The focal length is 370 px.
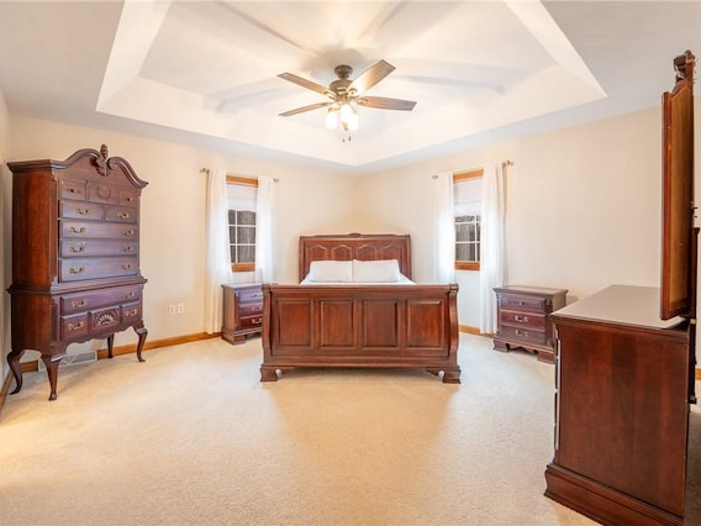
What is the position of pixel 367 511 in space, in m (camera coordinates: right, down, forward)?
(0.07, 1.14, 1.69)

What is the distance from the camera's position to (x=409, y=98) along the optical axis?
170 inches

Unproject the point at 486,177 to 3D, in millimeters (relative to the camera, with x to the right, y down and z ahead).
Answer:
(1741, -1098, 4805)

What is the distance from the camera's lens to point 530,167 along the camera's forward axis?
14.9 ft

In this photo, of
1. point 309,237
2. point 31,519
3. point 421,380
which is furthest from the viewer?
point 309,237

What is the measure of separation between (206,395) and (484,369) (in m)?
2.59

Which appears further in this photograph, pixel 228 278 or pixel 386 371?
pixel 228 278

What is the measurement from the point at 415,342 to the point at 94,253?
10.0ft

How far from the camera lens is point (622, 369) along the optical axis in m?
1.63

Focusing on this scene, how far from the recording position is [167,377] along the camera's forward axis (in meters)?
3.45

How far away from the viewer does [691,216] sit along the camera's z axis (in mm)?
1577

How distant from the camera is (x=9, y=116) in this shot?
342 centimetres

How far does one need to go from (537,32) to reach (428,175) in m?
2.86

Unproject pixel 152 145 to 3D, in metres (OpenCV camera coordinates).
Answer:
(-2.38, -1.41, 4.36)

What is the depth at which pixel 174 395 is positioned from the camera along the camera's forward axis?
3.02m

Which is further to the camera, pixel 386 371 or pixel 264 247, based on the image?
pixel 264 247

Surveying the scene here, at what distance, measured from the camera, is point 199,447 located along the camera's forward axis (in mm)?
2217

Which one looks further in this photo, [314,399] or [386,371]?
[386,371]

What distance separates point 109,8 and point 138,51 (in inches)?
41.1

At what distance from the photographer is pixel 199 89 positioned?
3925mm

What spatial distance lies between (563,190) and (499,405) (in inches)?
106

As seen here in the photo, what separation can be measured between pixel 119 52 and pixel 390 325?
3.08m

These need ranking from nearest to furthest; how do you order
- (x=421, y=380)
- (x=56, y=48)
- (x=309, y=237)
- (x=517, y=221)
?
(x=56, y=48)
(x=421, y=380)
(x=517, y=221)
(x=309, y=237)
